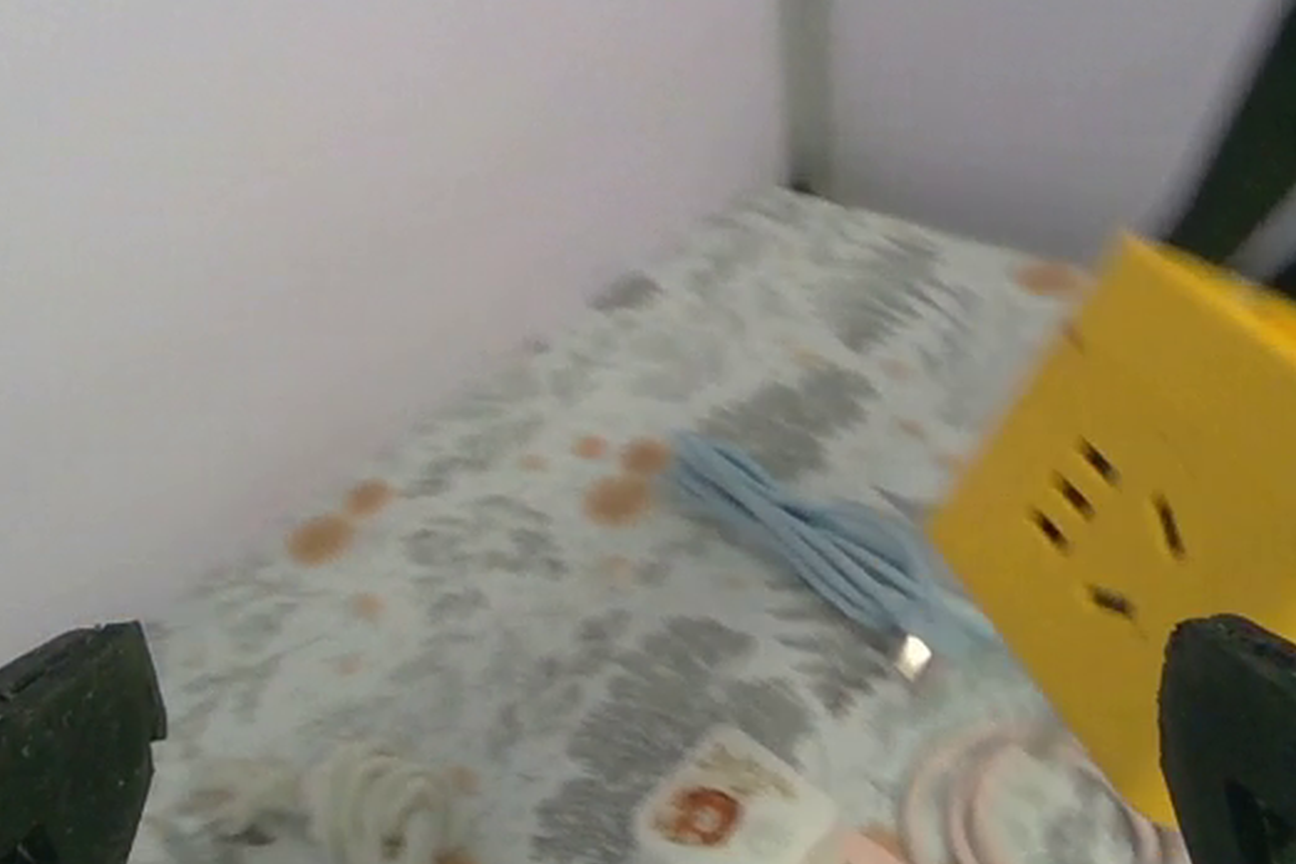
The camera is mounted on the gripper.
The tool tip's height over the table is 371 millimeters.
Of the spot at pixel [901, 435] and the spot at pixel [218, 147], the spot at pixel [901, 435] is lower.
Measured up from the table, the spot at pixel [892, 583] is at 20 millimeters.
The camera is 451 millimeters above the table.
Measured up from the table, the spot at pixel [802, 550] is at 19 millimeters.
